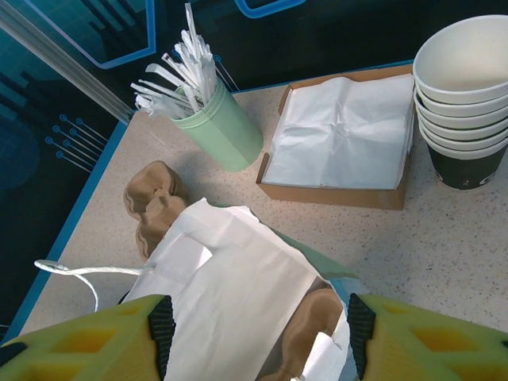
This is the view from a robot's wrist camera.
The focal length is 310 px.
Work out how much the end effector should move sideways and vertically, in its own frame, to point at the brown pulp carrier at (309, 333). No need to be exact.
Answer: Right by 6 centimetres; down by 23 centimetres.
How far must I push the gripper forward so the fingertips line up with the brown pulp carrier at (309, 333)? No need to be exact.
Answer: 18 centimetres.
